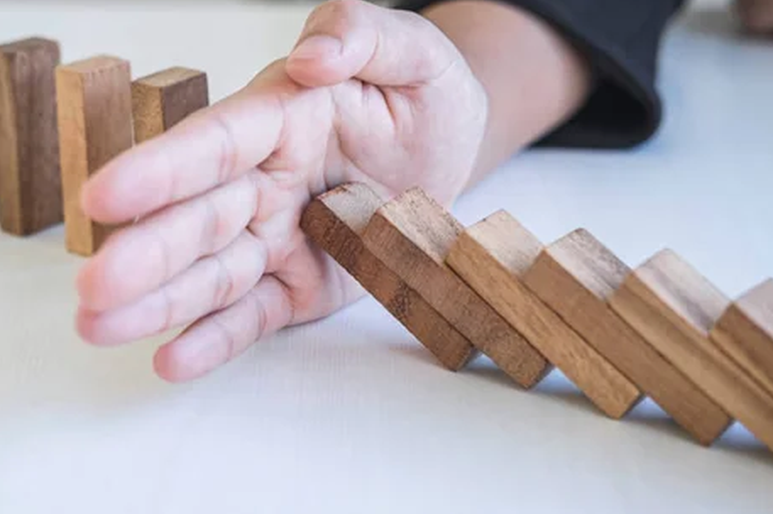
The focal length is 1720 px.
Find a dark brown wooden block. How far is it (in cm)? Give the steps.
Pixel: (26, 136)
Endpoints: (22, 41), (29, 234)
Span in pixels = sqrt((29 - 22)**2 + (234 - 41)**2) = 193 px
True span ~ 6.7 cm
Depth = focal length * true span / span in pixels = 1720 * 6.7 / 193 = 59.7 cm
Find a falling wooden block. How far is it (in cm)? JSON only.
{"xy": [692, 352], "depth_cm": 47.1}
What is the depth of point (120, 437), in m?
0.473
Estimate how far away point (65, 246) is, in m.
0.594
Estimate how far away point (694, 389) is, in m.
0.474
